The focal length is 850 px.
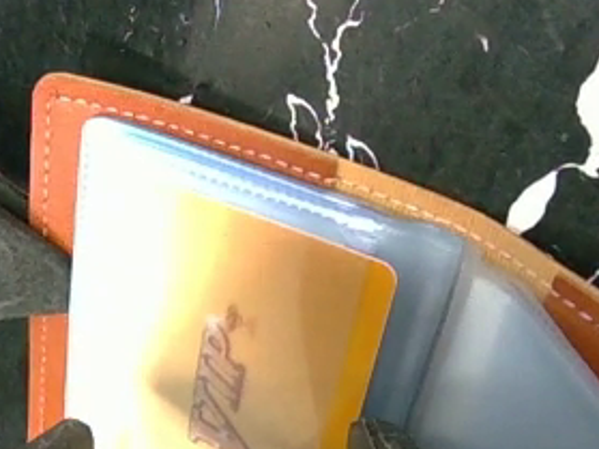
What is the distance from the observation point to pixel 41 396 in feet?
0.592

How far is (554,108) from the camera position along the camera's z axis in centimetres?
12.7

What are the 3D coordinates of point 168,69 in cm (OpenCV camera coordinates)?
(-2.4, -2.8, 16.0)

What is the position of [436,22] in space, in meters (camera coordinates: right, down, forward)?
(0.021, -0.030, 0.133)

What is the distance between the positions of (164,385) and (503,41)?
8.5 cm

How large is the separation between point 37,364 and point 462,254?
0.322ft

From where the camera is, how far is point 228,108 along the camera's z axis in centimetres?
15.6

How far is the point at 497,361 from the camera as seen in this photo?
0.125m

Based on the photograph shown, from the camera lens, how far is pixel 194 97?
159mm

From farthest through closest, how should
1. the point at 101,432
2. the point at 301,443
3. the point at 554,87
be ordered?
1. the point at 101,432
2. the point at 301,443
3. the point at 554,87

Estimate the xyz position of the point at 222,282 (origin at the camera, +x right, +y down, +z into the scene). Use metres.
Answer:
(-0.013, 0.010, 0.147)

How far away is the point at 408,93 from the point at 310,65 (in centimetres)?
1.8

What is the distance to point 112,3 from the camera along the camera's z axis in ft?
0.534

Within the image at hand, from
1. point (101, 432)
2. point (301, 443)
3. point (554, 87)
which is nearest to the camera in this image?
point (554, 87)

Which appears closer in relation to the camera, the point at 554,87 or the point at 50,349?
the point at 554,87

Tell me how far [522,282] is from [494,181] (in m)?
0.017

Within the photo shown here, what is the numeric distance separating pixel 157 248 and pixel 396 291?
0.045 m

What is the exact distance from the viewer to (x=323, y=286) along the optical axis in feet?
0.451

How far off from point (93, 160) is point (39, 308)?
35 millimetres

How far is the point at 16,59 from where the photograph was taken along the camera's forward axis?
0.179 m

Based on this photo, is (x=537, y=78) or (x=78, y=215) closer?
(x=537, y=78)

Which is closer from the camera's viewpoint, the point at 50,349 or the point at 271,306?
the point at 271,306

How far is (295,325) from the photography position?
0.465 ft
